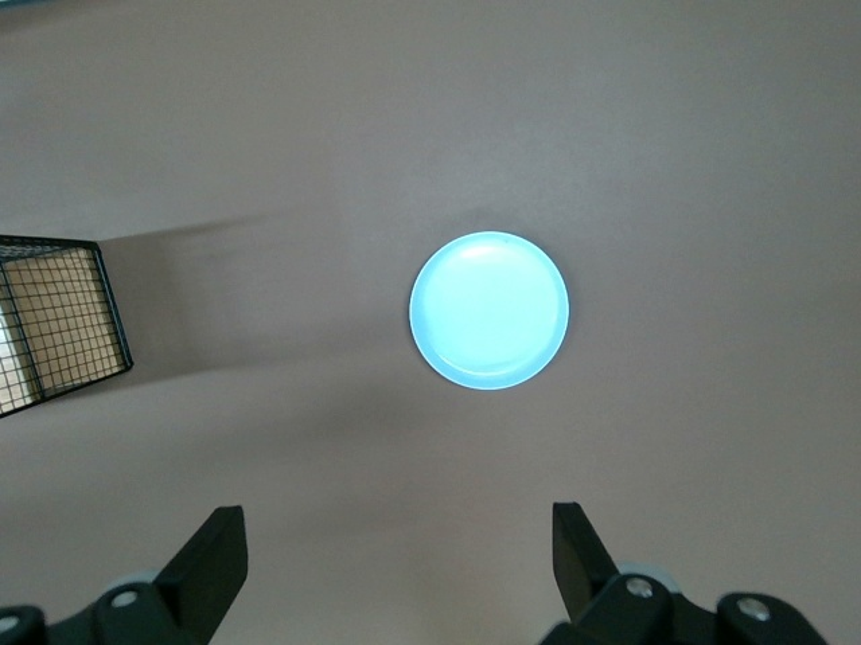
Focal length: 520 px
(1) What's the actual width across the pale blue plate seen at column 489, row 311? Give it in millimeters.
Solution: The pale blue plate seen at column 489, row 311 is roughly 187 mm across.
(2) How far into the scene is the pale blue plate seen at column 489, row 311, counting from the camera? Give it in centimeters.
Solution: The estimated depth of the pale blue plate seen at column 489, row 311 from the camera is 61.4 cm.
